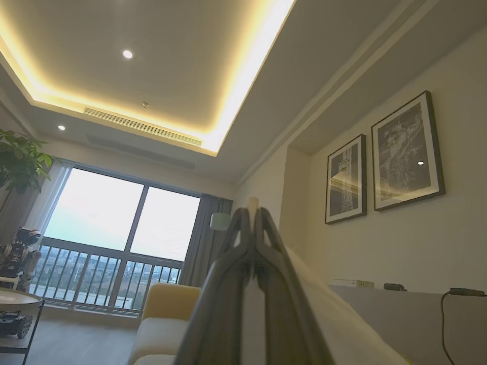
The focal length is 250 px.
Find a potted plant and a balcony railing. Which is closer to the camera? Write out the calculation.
Potted plant: pixel (11, 157), depth ≈ 248.3 cm
Balcony railing: pixel (83, 271), depth ≈ 340.3 cm
Compare the depths: 248.3 < 340.3
Closer: potted plant
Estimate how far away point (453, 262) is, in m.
1.04
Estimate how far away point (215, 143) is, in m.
3.27
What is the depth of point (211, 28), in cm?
185.7
